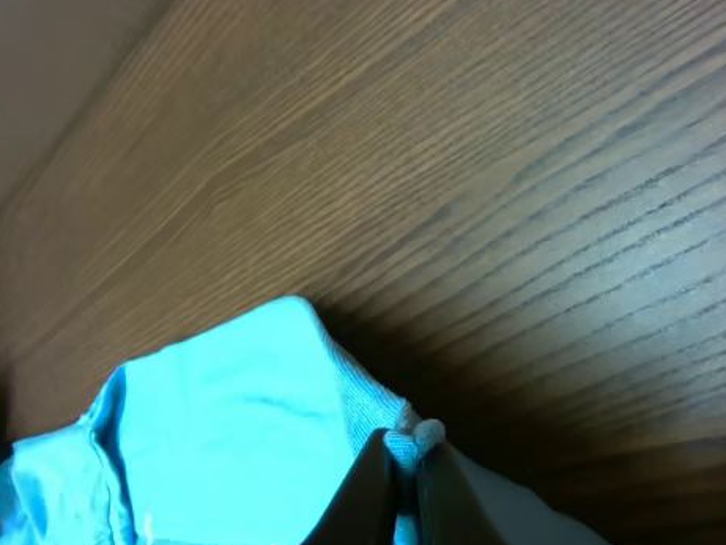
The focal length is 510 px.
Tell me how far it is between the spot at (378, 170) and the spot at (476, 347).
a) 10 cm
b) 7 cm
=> a) 10 cm
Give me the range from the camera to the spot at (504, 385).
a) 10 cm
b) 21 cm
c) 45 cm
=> b) 21 cm
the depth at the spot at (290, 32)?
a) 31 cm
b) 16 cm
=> a) 31 cm
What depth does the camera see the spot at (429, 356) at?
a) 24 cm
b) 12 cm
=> a) 24 cm
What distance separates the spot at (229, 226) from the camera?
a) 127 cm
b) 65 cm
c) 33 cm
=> c) 33 cm
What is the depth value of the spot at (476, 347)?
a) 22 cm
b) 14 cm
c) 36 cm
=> a) 22 cm
